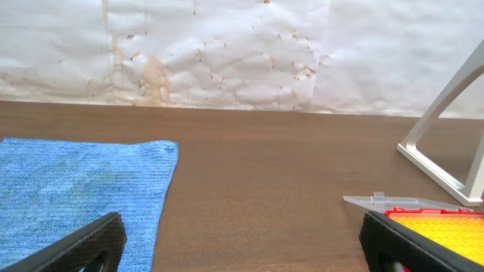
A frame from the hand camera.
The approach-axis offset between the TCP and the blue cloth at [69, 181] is 185 mm.
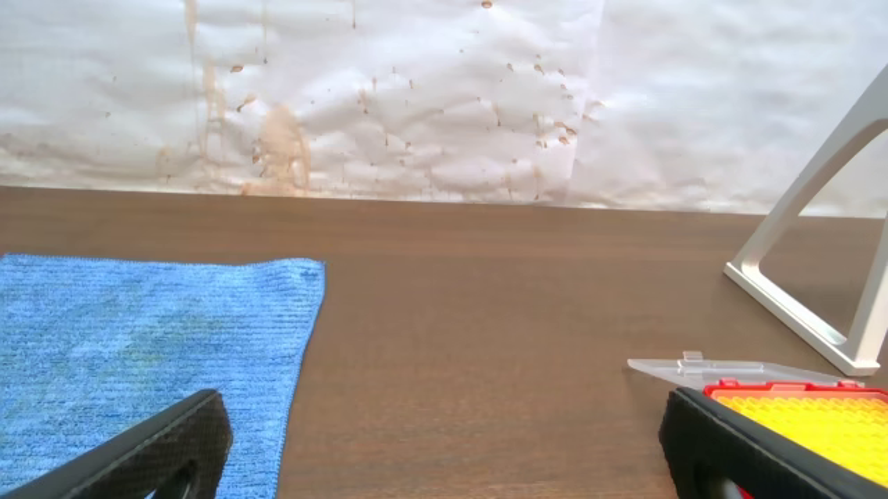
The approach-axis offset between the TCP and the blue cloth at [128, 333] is 186 mm.
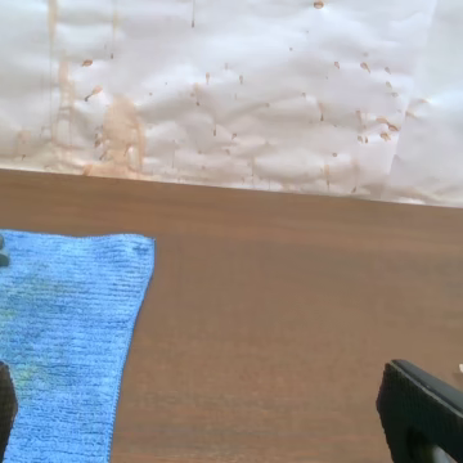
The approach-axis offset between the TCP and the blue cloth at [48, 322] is 189 mm.
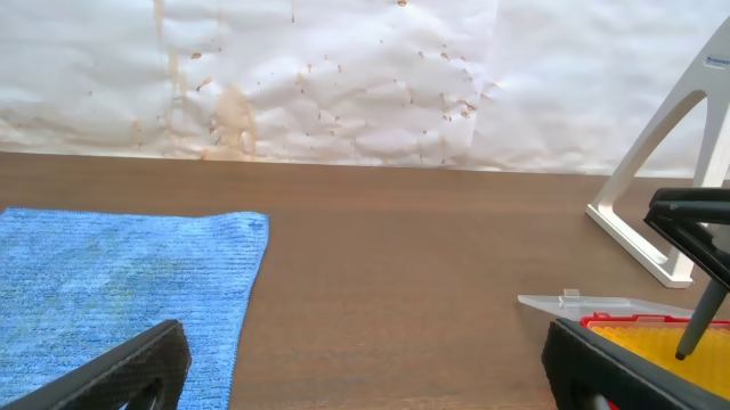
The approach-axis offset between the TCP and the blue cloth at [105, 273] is 186 mm.
